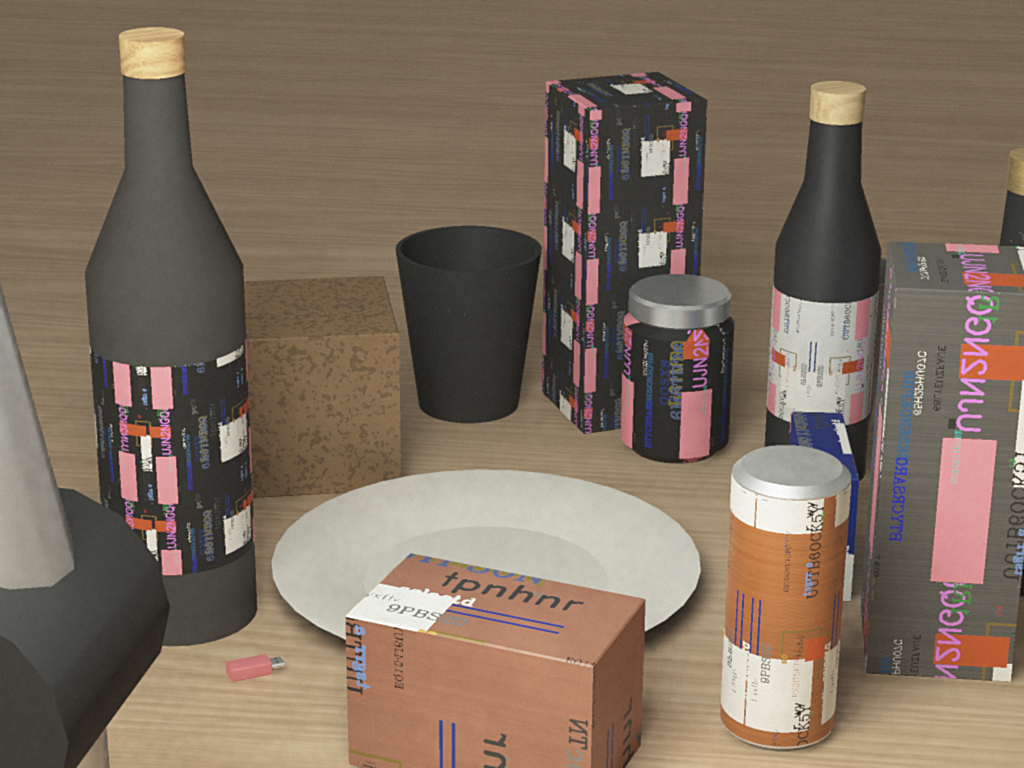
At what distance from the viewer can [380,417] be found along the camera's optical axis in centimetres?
126.1

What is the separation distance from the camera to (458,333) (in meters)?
1.34

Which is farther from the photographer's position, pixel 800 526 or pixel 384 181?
pixel 384 181

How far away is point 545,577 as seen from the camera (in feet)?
3.84

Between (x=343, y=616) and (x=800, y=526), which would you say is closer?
(x=800, y=526)

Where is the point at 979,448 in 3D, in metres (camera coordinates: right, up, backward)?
(0.218, -0.030, -1.035)

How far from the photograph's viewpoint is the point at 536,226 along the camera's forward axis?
1.74 meters

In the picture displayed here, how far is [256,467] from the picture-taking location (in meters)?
1.26

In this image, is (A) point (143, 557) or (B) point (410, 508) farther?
(B) point (410, 508)

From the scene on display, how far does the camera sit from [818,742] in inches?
40.42

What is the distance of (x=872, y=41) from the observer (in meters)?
2.32

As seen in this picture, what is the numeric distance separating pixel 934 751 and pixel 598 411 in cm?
39.4

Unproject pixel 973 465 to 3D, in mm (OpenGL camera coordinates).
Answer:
(216, -38, -1038)

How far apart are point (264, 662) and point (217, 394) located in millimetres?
133

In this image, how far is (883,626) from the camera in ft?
3.53

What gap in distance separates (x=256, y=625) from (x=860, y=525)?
347 millimetres

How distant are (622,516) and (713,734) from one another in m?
0.21
